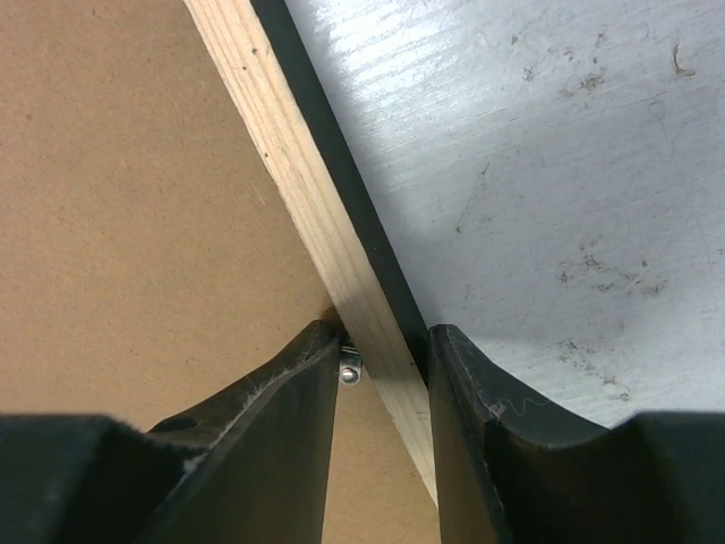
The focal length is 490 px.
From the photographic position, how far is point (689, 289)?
130 mm

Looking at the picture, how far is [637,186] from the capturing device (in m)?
0.122

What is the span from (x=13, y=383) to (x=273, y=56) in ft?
0.584

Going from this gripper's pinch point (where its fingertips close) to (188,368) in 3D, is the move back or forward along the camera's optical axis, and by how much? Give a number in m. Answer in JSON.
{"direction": "forward", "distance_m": 0.029}

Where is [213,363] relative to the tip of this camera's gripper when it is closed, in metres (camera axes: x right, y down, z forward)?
(-0.058, 0.014, 0.026)

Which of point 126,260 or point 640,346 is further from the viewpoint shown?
point 126,260

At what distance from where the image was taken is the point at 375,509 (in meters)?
0.188

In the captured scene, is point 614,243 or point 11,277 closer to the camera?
point 614,243

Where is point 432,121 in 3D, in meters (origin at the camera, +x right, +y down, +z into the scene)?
(0.018, -0.039, 0.128)

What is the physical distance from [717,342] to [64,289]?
8.28 inches

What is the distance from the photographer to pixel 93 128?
14.6cm

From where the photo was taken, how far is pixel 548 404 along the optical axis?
3.25 inches

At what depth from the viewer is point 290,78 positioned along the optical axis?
0.402 ft

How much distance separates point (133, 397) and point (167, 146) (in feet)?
0.334

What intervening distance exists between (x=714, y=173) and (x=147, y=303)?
17.2 cm

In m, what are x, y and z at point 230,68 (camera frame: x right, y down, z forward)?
(-0.033, -0.051, 0.124)

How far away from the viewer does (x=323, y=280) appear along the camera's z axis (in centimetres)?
14.3

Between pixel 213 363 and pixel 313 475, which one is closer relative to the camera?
pixel 313 475

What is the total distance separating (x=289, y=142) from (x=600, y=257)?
9.0 centimetres

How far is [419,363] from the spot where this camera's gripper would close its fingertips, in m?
0.015

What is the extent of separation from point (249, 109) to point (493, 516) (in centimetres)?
10.7

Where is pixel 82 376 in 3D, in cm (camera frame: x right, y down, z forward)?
(-10.7, 4.0, 19.4)

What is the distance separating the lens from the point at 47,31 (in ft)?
0.449

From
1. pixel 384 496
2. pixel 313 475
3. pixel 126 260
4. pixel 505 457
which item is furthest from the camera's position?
pixel 384 496

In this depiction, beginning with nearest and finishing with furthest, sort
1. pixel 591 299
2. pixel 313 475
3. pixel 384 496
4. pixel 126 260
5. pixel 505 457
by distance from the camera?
pixel 505 457
pixel 313 475
pixel 591 299
pixel 126 260
pixel 384 496

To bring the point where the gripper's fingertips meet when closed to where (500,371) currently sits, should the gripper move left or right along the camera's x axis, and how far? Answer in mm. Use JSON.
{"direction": "right", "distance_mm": 22}

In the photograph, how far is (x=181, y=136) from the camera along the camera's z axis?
0.141 m
